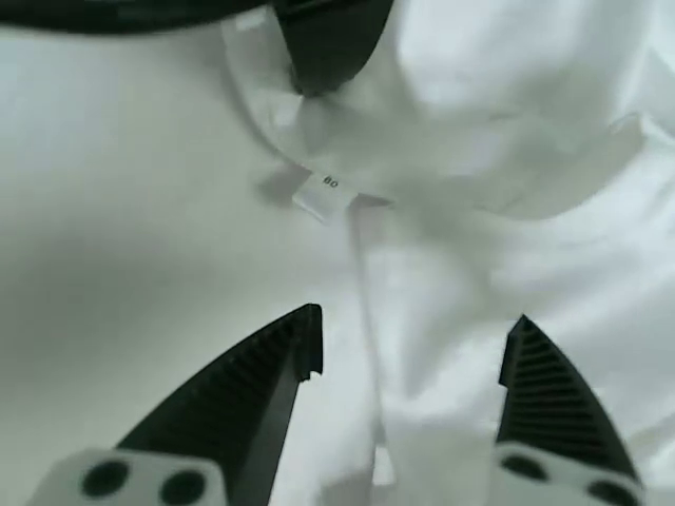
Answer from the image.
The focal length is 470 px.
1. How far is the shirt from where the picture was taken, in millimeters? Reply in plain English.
The camera is 160 millimetres from the shirt.
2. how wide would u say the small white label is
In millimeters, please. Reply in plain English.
The small white label: about 16 millimetres.
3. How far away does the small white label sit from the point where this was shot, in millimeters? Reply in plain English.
151 millimetres or so.
